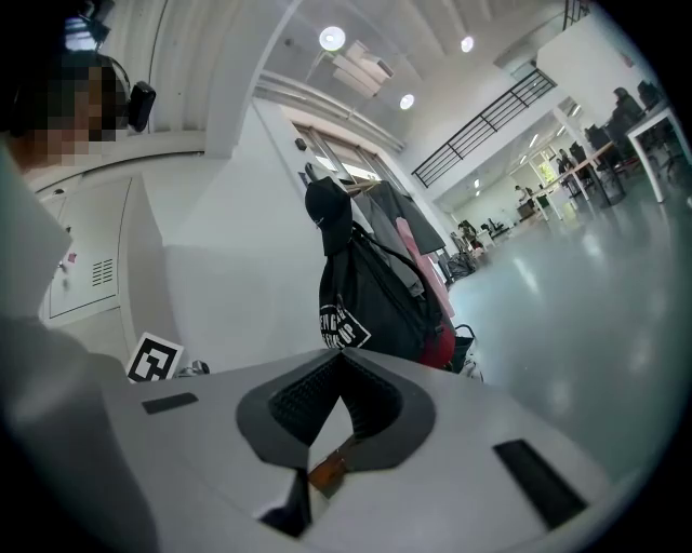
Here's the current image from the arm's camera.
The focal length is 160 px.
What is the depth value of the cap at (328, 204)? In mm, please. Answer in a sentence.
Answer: The depth of the cap at (328, 204) is 433 millimeters.
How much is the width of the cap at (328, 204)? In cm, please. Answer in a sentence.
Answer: The physical width of the cap at (328, 204) comes out to 11.2 centimeters.
